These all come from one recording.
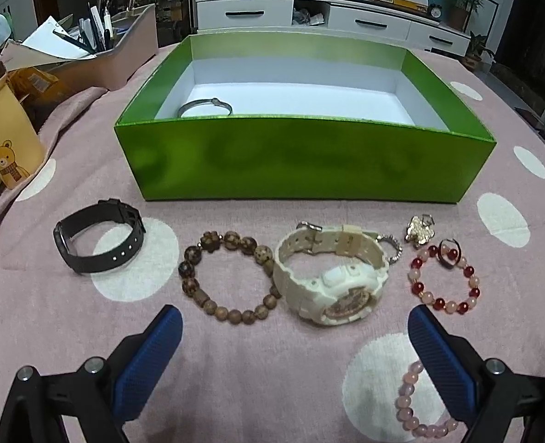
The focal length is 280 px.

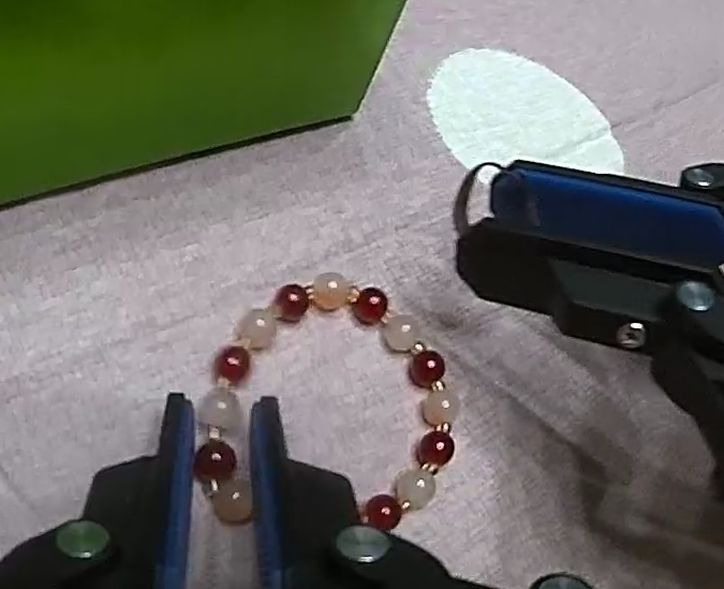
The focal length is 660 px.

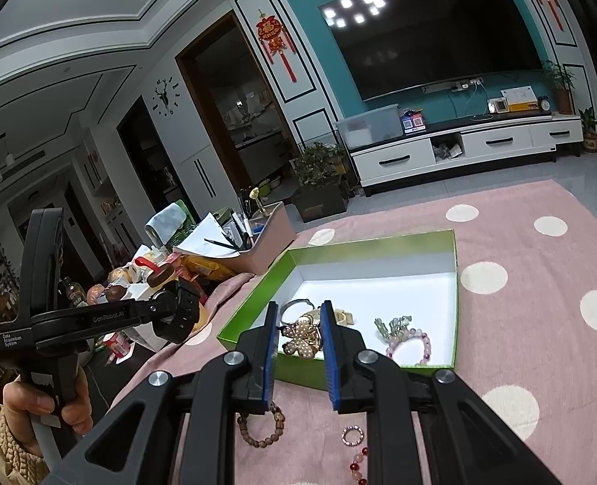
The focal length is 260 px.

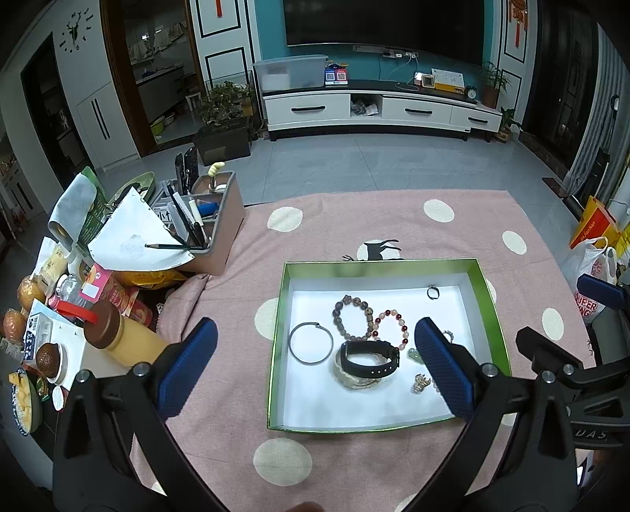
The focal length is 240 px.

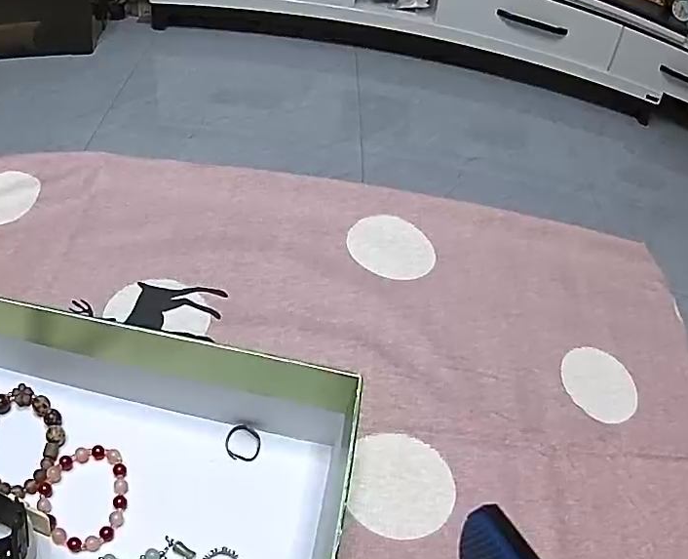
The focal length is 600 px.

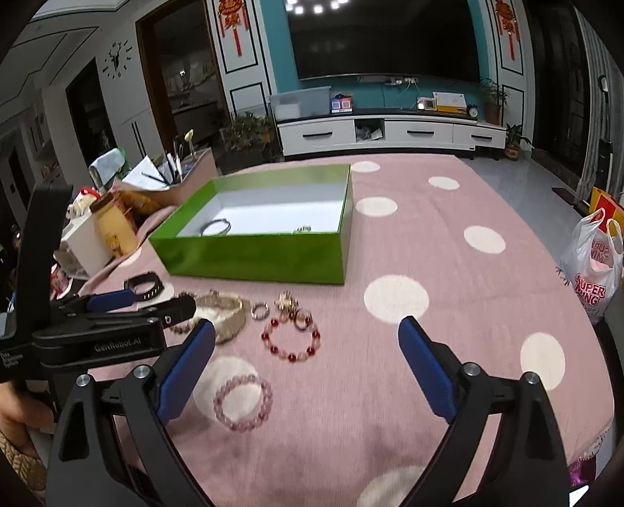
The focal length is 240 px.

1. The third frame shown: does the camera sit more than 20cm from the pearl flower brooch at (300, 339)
No.
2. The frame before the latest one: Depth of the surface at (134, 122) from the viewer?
Roughly 132.8cm.
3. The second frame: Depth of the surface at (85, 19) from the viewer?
I'd estimate 9.8cm.
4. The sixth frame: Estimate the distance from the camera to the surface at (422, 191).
Maybe 42.9cm.
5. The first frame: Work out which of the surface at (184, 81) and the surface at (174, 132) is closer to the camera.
It's the surface at (174, 132).
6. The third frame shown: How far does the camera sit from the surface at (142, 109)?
The surface at (142, 109) sits about 269.2cm away.
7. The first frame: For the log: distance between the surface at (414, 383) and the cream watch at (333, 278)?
About 8.5cm, straight-line.
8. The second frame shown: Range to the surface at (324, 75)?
Close to 15.1cm.
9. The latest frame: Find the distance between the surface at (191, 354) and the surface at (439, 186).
Roughly 50.9cm in a straight line.
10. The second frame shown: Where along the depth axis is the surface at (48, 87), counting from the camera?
Roughly 10.7cm from the viewpoint.
